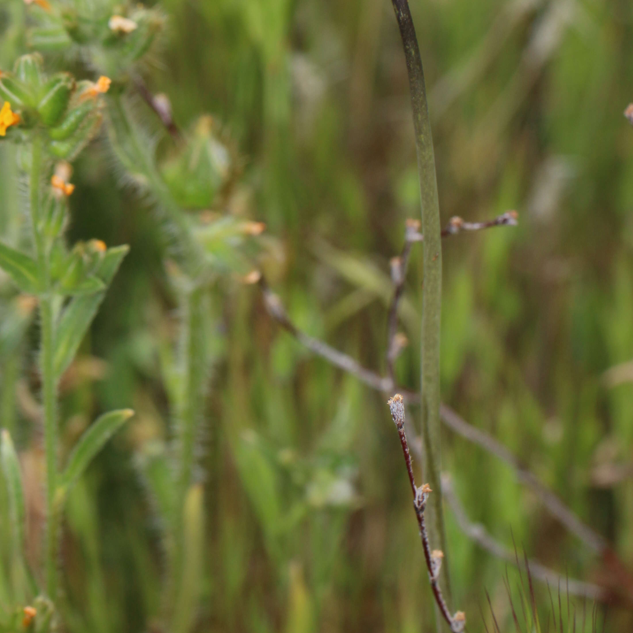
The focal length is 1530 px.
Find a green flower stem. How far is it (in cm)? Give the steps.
Pixel: (46, 374)
Opposite edges: (36, 136), (53, 601)
Size in pixels = √((53 − 36)² + (601 − 136)²) = 465 px
True size ≈ 5.3 cm
Distance from the camera = focal length × true size ÷ size in pixels = 1530 × 5.3 ÷ 465 = 17.4 cm
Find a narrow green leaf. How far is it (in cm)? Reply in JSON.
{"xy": [189, 565], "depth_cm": 20.5}
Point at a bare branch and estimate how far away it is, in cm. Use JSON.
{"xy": [494, 450], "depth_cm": 20.5}
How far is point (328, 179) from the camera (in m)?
0.262
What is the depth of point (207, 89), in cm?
26.3
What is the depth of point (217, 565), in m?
0.230
